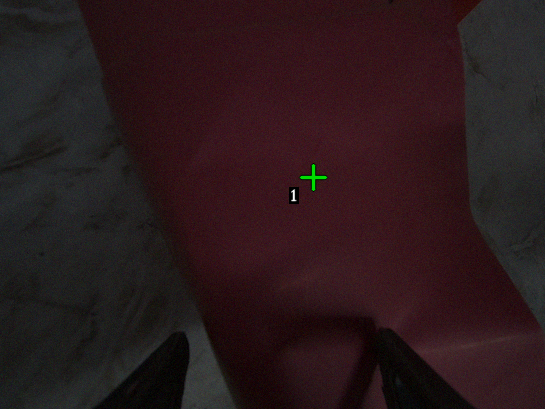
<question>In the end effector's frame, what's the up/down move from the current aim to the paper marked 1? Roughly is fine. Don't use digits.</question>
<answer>up six centimetres</answer>
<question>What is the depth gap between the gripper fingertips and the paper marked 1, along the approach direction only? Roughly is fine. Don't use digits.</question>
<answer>two centimetres</answer>
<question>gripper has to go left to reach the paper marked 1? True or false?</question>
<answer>false</answer>
